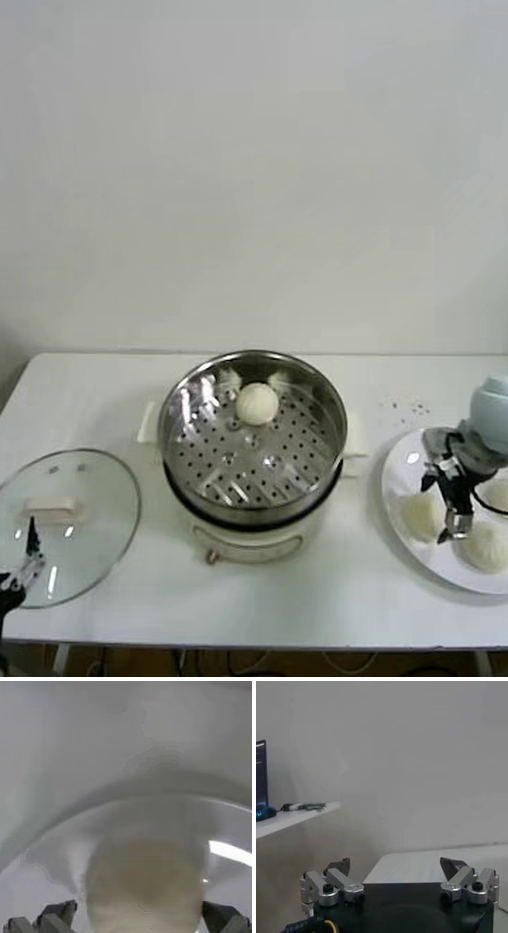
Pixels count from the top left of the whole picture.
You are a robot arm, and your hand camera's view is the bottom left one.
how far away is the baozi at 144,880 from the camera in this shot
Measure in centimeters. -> roughly 23.1 cm
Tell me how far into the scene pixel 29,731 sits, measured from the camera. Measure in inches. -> roughly 10.1 in
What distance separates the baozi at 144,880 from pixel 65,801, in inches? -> roughly 3.3 in
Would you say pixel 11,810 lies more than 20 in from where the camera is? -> nope
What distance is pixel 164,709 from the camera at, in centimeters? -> roughly 25.8 cm
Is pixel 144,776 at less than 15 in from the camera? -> yep
